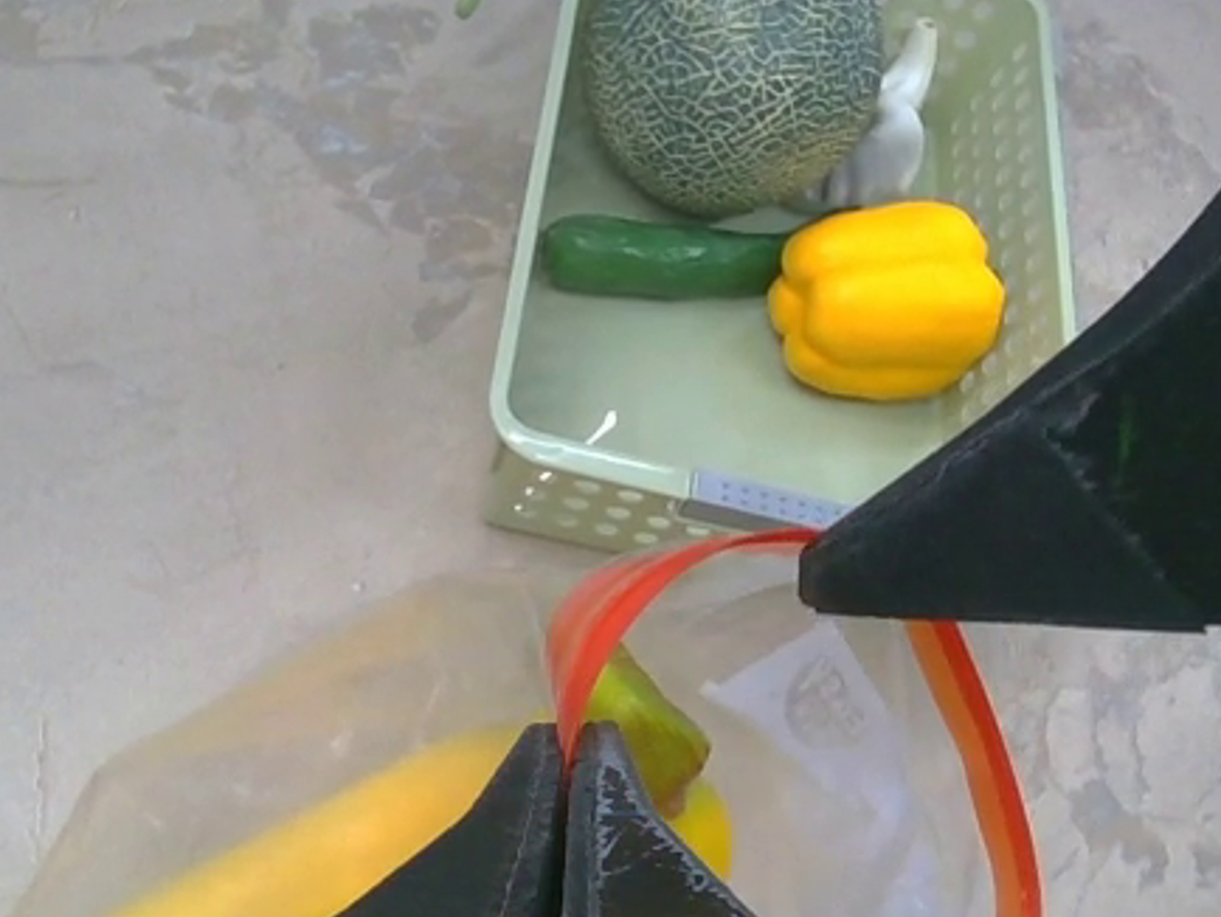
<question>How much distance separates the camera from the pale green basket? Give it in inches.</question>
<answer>17.3 inches</answer>
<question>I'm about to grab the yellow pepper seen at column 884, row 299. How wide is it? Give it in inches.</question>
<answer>3.6 inches</answer>
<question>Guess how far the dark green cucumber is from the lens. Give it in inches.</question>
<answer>17.1 inches</answer>
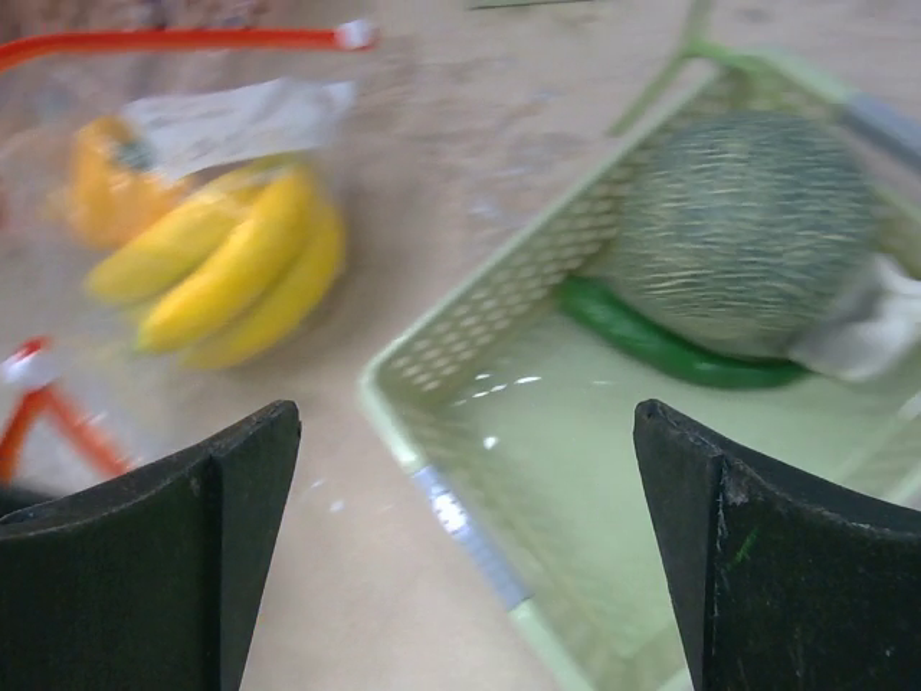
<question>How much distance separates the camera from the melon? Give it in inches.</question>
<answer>9.5 inches</answer>
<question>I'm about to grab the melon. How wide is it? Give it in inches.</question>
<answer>4.3 inches</answer>
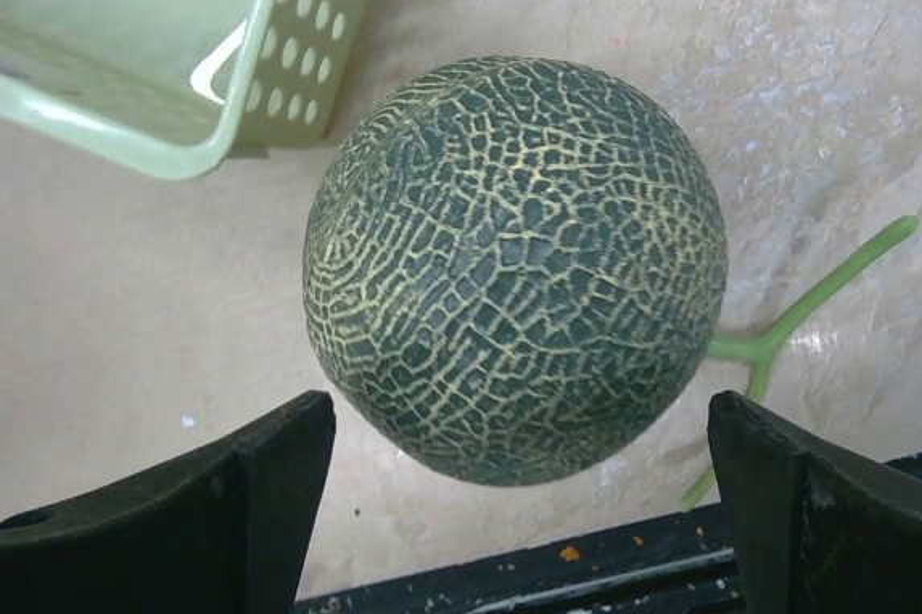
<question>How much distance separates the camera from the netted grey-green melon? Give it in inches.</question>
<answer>4.6 inches</answer>
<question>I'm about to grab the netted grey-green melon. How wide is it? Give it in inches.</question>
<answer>3.6 inches</answer>
